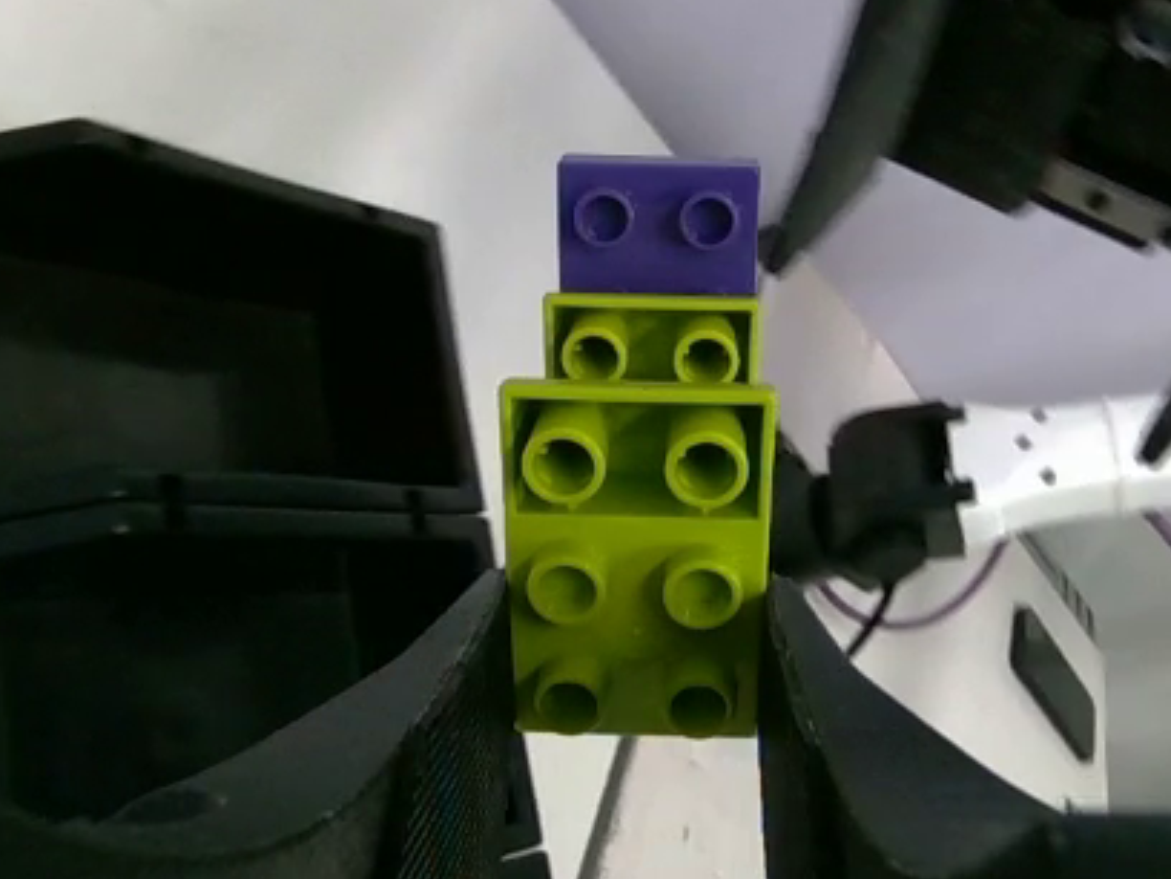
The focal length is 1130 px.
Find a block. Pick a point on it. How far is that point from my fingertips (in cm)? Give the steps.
Where the fingertips would meet: at (640, 594), depth ≈ 14.9 cm
Block: at (652, 225), depth ≈ 16.9 cm
Forward = object depth - fingertip depth = 16.9 - 14.9 = 2.0 cm
Right of the fingertips ≈ 0.1 cm
Down from the fingertips ≈ -5.3 cm
Straight-line distance = sqrt(forward^2 + right^2 + down^2) = sqrt(2.0^2 + 0.1^2 + (-5.3)^2) = 5.7 cm
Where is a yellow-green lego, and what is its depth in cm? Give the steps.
Pixel: (604, 337)
Edges: (545, 336), (755, 341)
Apparent size = sqrt((755 - 545)^2 + (341 - 336)^2) = 210 px
Actual size ≈ 3.0 cm
Distance = focal length * actual size / apparent size = 1130 * 3.0 / 210 = 16.1 cm
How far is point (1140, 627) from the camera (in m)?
1.27
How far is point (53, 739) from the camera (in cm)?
34.4
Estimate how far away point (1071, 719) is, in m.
1.03
